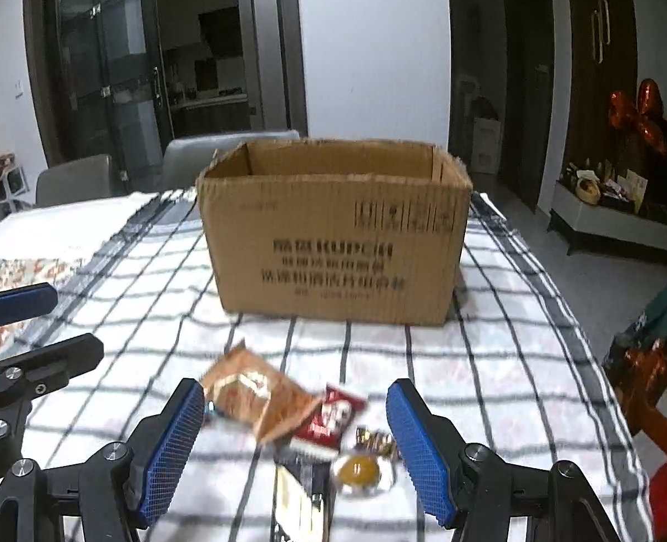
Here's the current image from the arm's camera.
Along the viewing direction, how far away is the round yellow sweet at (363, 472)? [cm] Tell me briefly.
20cm.

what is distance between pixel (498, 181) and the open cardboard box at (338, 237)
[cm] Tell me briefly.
Straight line: 340cm.

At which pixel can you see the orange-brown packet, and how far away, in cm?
(260, 398), 23cm

